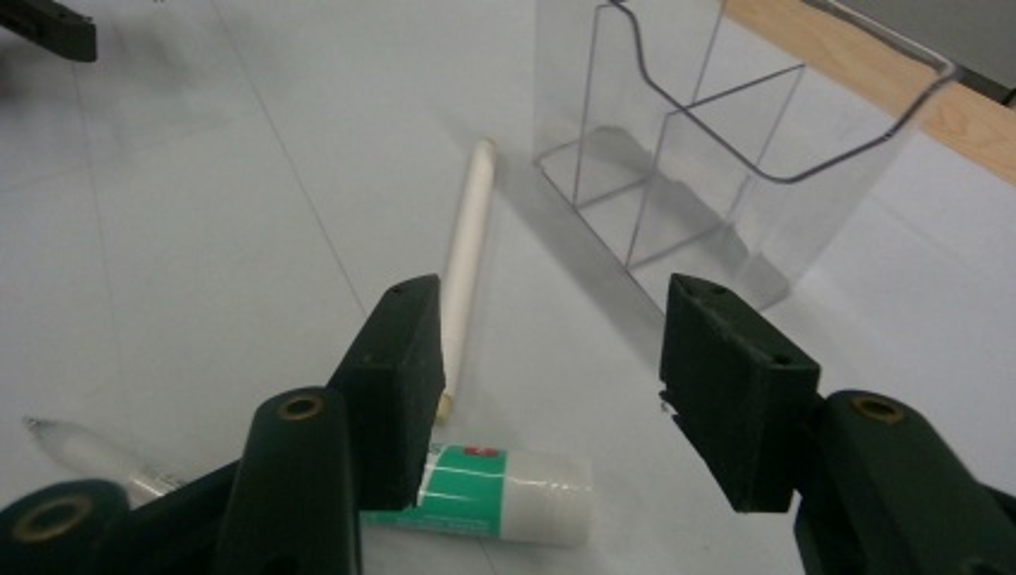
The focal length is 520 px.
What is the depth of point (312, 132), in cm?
28.2
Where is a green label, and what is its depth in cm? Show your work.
Pixel: (463, 477)
Opposite edges: (430, 527), (440, 444)
Size in the image = √((440 − 430)² + (527 − 444)²) = 84 px
Real size ≈ 2.3 cm
Depth = focal length × real size ÷ size in the image = 520 × 2.3 ÷ 84 = 14.2 cm
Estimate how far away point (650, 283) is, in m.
0.215
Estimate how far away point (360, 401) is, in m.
0.073
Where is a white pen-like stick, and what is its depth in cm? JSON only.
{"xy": [475, 209], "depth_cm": 23.5}
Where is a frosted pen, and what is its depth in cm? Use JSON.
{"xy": [80, 449], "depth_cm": 18.0}
